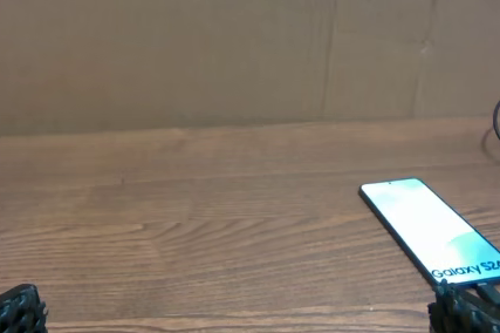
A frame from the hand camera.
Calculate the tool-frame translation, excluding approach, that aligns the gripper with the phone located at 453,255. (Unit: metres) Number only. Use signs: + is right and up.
(0.200, -0.140)
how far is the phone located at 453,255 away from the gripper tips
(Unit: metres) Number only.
0.314
